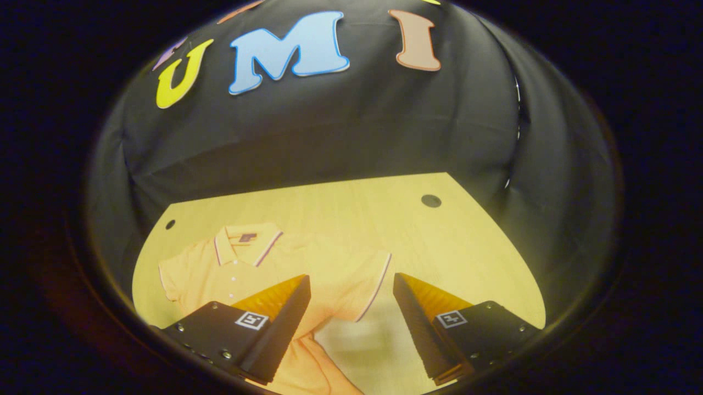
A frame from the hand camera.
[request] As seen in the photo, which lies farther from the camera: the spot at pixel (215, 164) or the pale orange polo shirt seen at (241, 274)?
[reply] spot at pixel (215, 164)
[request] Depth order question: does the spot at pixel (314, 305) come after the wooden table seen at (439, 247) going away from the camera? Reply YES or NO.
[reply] NO
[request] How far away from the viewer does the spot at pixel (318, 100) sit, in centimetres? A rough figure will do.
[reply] 38
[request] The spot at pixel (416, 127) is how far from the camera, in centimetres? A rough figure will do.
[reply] 45
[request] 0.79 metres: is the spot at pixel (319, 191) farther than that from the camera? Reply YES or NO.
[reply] NO
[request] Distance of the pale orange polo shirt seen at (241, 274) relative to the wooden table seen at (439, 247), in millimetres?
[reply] 386
